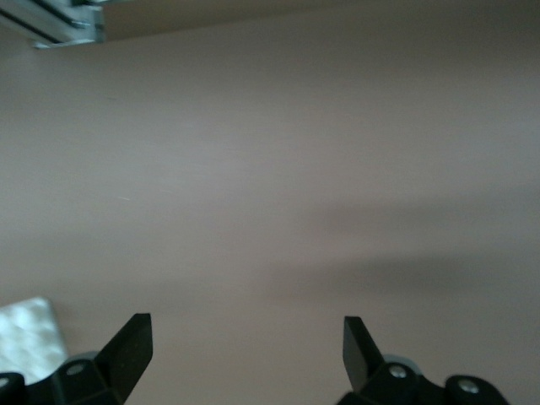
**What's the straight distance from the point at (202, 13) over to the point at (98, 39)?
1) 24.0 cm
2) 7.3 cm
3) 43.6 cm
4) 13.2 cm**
4) 13.2 cm

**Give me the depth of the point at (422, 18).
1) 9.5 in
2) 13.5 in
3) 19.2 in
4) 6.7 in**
2) 13.5 in

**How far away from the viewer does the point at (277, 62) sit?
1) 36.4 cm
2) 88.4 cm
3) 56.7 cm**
1) 36.4 cm

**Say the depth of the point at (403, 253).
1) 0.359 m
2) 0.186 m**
1) 0.359 m

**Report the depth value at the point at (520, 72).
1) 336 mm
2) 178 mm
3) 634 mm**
1) 336 mm

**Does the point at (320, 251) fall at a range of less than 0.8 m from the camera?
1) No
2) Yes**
2) Yes

